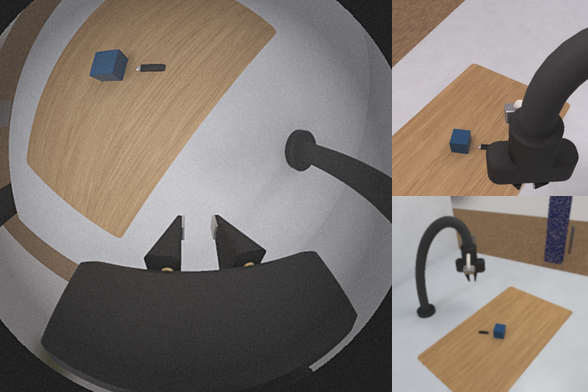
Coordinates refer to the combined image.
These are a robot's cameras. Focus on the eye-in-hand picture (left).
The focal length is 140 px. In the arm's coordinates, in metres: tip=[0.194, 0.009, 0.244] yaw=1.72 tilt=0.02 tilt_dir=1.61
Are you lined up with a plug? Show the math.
Plug: at (151, 68)
Going straight down, the gripper lands at: (188, 165)
Error right in the image ≈ -0.060 m
Error up in the image ≈ 0.173 m
Image right, in the arm's axes = (cos(yaw), sin(yaw)) = (cos(1.72), sin(1.72)) = (-0.149, 0.989)
Image up, in the arm's axes = (-sin(yaw), cos(yaw)) = (-0.989, -0.149)
Move = error right · image right + error up · image up = -0.060 · (-0.149, 0.989) + 0.173 · (-0.989, -0.149) = (-0.162, -0.085) m
Goal = tip + move = (0.194, 0.009) + (-0.162, -0.085) = (0.032, -0.076) m
Distance to move = √((-0.162)² + (-0.085)²) = 0.183 m
Lined up (within 0.02 m)? 0.183 ≥ 0.02, so no
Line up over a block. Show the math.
Block: at (109, 65)
Going straight down, the gripper lands at: (188, 165)
Error right in the image ≈ -0.120 m
Error up in the image ≈ 0.174 m
Image right, in the arm's axes = (cos(yaw), sin(yaw)) = (cos(1.72), sin(1.72)) = (-0.149, 0.989)
Image up, in the arm's axes = (-sin(yaw), cos(yaw)) = (-0.989, -0.149)
Move = error right · image right + error up · image up = -0.120 · (-0.149, 0.989) + 0.174 · (-0.989, -0.149) = (-0.154, -0.145) m
Goal = tip + move = (0.194, 0.009) + (-0.154, -0.145) = (0.040, -0.136) m
Distance to move = √((-0.154)² + (-0.145)²) = 0.212 m
Lined up before moving (within 0.02 m)? 0.212 ≥ 0.02, so no
